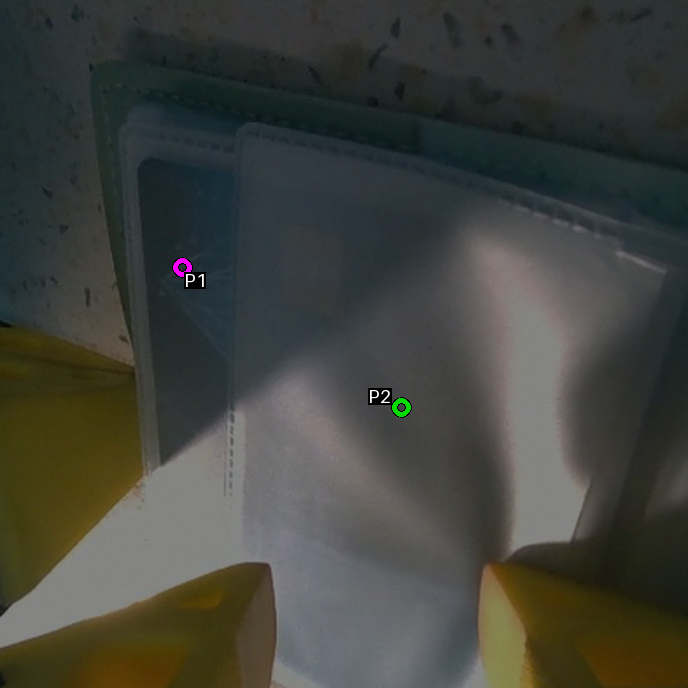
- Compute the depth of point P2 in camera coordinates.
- 0.09 meters.
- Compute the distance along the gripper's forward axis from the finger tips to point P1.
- 0.03 meters.
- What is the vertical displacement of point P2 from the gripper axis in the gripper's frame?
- Up 0.03 meters.
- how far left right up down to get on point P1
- Left 0.03 meters, up 0.04 meters.
